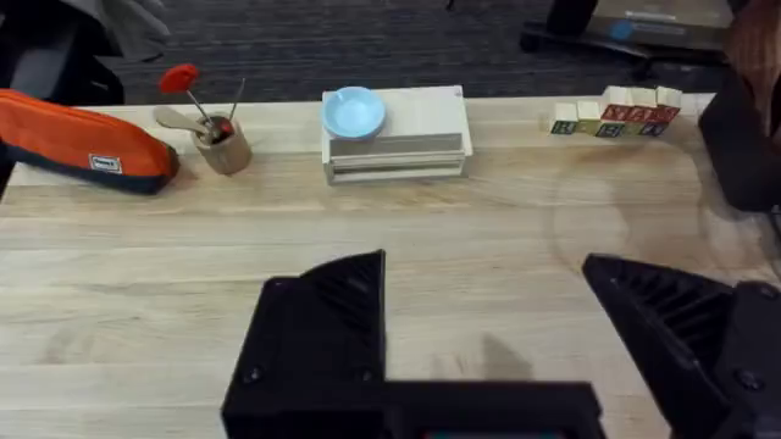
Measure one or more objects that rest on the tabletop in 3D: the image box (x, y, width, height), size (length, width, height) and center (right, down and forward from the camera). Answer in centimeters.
white box: [322, 85, 151, 99], [18.5, 11.1, 5.4], [0.6, -10.9, 59.2] cm

